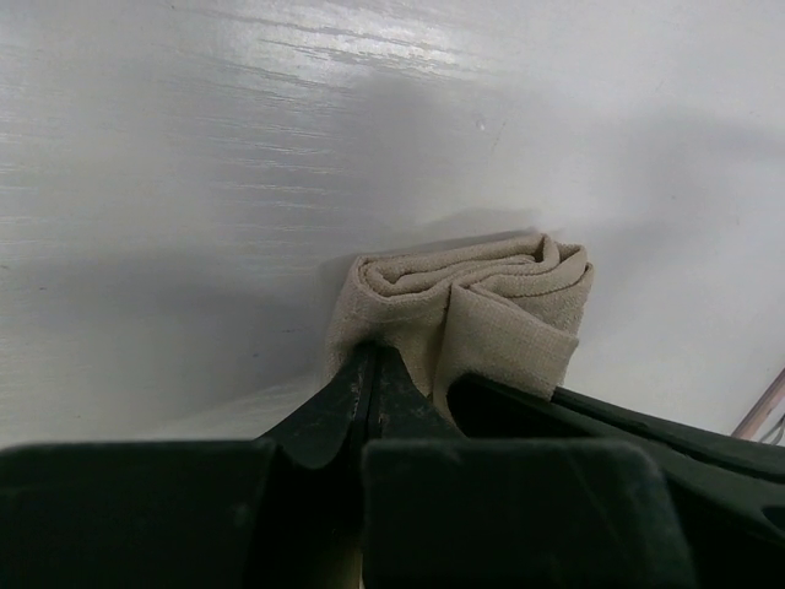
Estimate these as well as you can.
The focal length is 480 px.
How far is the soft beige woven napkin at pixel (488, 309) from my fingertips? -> 1.6 in
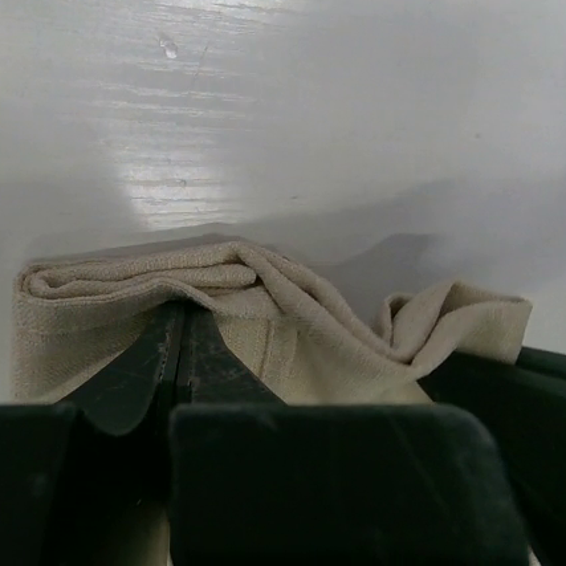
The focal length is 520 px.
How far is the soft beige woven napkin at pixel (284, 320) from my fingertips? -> 1.3 in
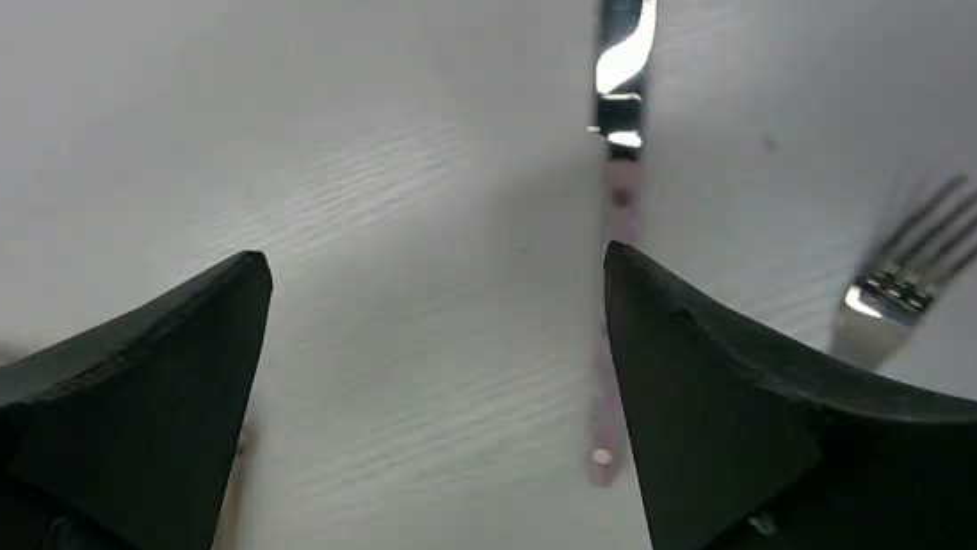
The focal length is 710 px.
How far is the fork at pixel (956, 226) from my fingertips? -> 7.2 in
